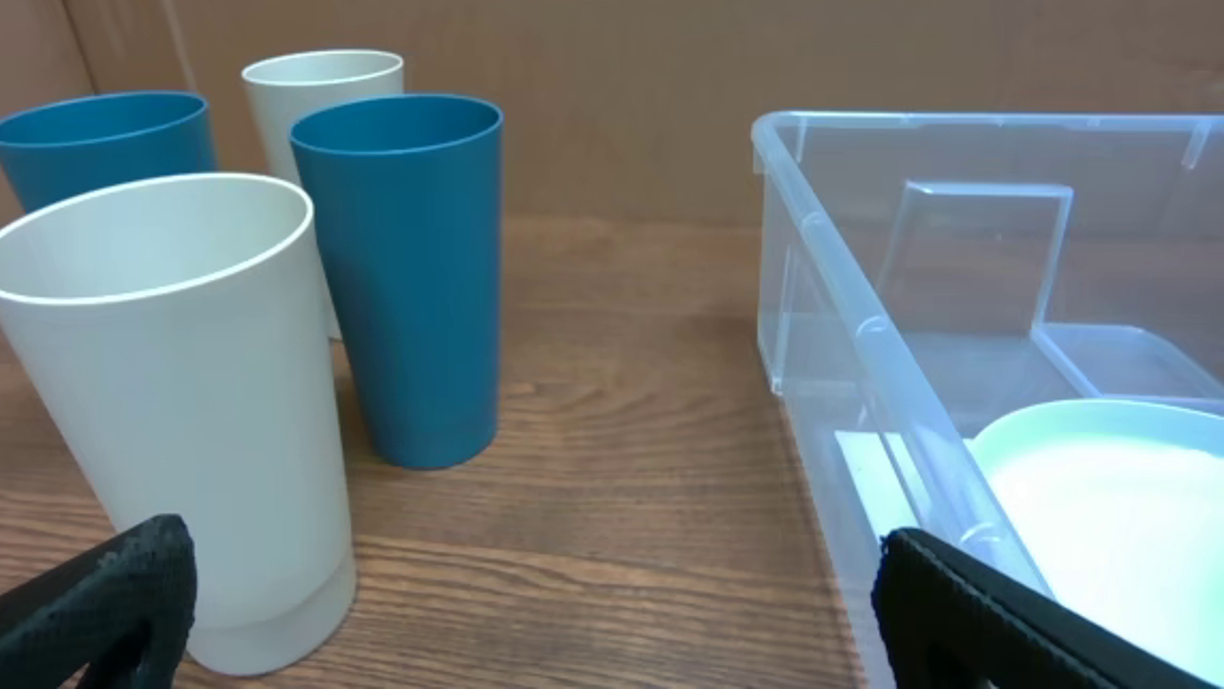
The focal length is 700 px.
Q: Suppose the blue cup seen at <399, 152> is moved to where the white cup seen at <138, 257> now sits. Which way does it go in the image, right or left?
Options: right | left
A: left
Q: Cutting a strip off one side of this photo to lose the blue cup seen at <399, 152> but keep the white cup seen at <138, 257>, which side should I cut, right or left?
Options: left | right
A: right
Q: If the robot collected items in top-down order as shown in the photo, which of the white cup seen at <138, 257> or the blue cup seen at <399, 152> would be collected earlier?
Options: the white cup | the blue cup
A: the blue cup
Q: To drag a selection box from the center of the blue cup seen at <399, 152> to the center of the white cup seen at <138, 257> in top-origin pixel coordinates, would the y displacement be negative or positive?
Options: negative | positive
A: positive
